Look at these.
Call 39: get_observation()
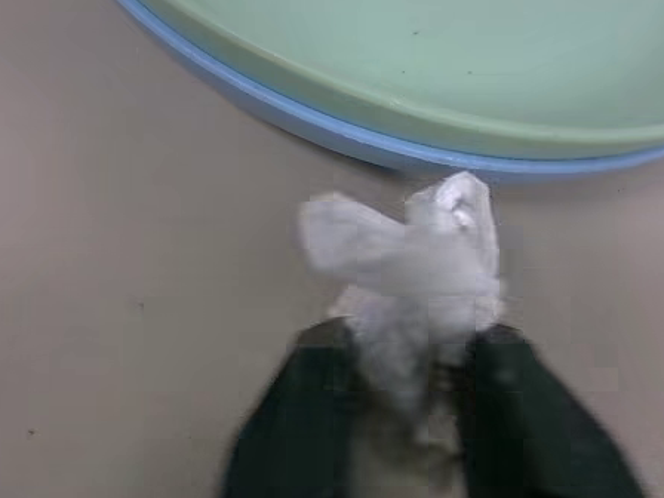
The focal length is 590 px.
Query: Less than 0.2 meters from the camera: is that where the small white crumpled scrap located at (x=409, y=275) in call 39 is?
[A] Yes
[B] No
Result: A
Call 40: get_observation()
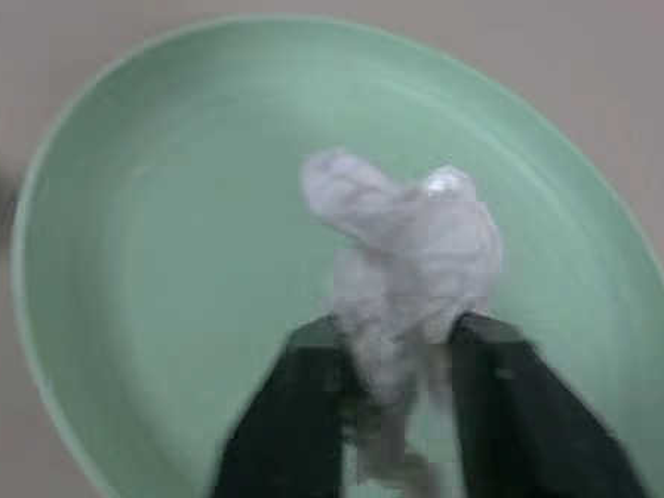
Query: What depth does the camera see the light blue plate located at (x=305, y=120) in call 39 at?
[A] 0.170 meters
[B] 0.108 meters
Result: B
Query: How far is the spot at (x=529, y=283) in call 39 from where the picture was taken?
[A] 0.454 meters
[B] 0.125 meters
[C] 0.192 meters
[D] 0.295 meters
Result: B
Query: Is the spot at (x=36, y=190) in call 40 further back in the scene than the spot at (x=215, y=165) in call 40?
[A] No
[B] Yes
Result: A
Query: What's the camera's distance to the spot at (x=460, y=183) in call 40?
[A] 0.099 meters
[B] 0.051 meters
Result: A
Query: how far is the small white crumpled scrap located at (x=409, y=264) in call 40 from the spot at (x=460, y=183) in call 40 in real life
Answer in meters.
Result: 0.018 meters
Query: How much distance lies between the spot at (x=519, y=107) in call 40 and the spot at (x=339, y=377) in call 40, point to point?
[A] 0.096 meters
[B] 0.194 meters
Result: B
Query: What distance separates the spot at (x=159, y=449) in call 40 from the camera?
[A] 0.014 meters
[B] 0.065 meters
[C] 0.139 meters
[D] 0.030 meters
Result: C
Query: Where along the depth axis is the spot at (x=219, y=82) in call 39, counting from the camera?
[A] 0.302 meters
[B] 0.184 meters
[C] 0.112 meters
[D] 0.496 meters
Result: C
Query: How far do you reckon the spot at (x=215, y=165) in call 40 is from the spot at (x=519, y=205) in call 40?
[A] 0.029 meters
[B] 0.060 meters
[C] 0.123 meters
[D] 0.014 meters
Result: C
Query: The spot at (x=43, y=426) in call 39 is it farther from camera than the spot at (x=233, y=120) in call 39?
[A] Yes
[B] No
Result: B
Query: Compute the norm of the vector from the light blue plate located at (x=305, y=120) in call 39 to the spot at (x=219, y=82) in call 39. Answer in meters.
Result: 0.019 meters
